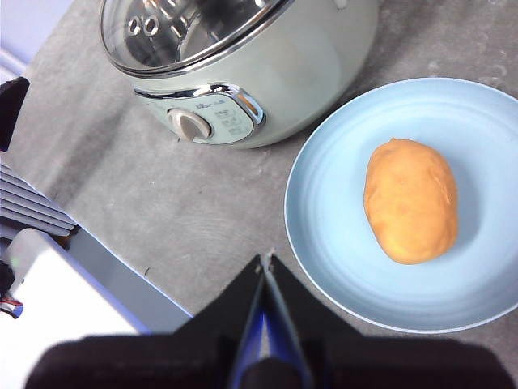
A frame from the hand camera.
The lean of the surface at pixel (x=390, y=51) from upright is 90 degrees.
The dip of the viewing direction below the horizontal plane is 55 degrees.
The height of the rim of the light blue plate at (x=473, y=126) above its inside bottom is 0.8 inches.
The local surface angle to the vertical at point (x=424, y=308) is 64 degrees.
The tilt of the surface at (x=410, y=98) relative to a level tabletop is 42 degrees.
